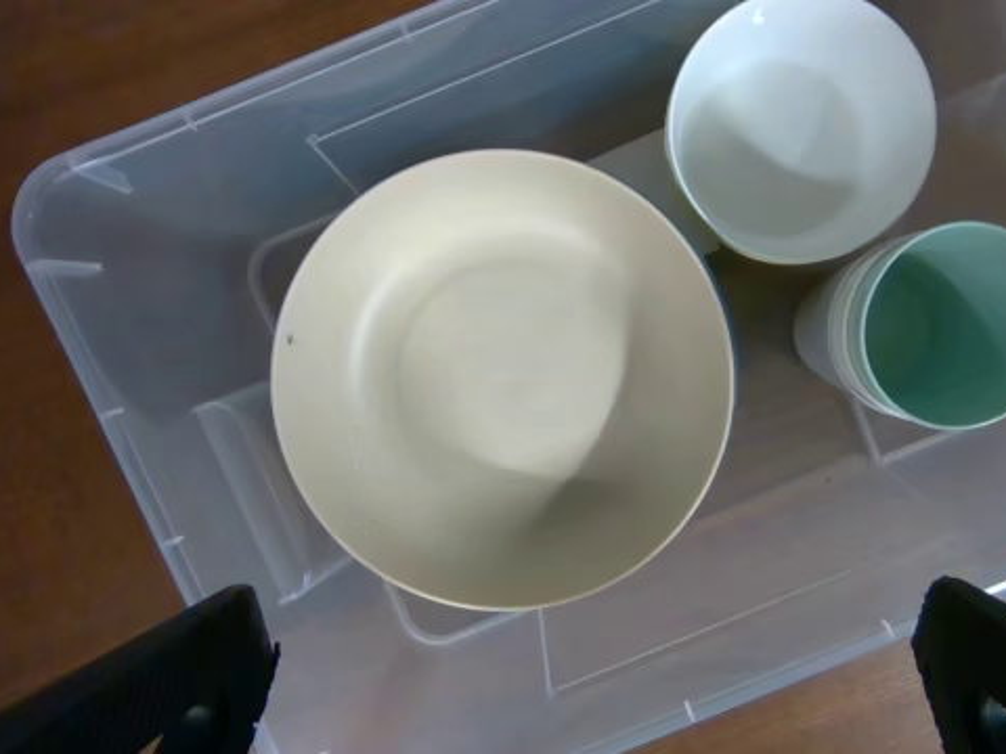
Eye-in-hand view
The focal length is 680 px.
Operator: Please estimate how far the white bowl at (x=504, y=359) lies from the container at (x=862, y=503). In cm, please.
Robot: around 21.7 cm
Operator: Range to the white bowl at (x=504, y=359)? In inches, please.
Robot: around 13.7 in
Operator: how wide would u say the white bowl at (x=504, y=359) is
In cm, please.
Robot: around 20.5 cm
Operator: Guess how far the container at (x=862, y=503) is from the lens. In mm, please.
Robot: around 385 mm
